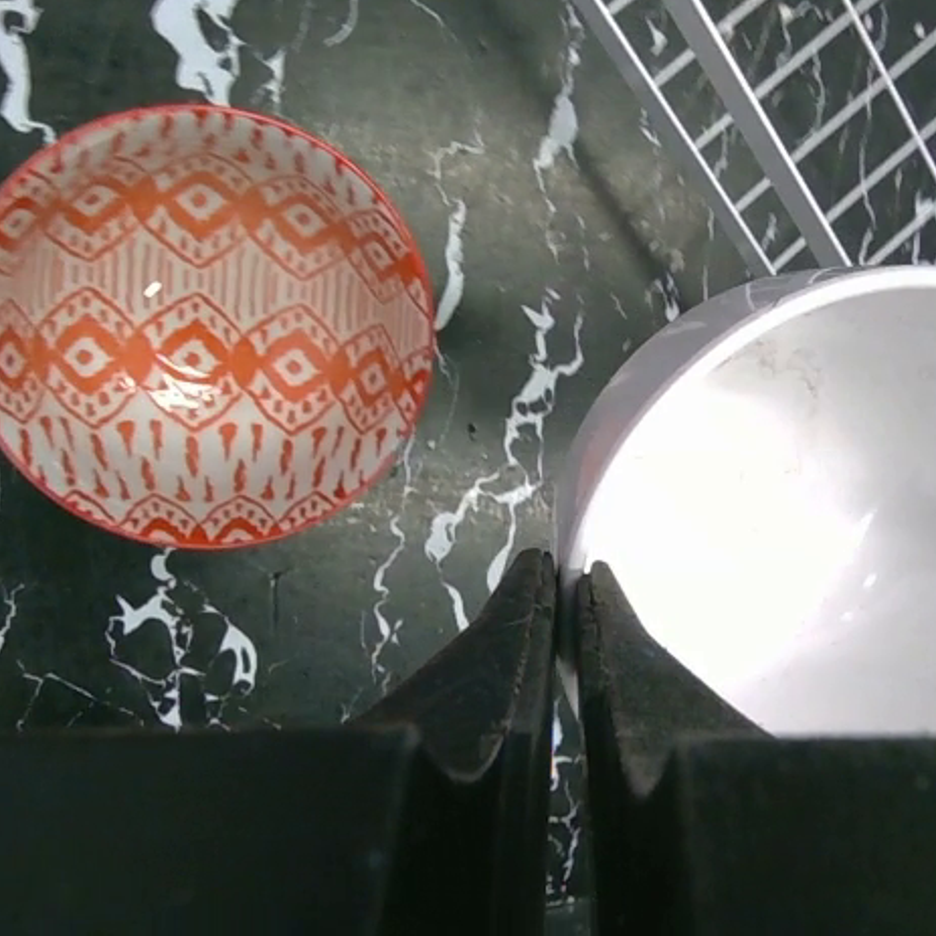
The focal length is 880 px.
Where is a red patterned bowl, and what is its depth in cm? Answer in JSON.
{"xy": [199, 300], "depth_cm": 26.8}
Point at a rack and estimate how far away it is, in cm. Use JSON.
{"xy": [769, 61], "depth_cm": 34.9}
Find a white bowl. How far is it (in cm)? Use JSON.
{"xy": [841, 490], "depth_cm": 19.4}
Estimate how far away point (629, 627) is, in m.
0.104
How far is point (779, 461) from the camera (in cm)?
19.1
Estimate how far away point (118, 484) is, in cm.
24.3
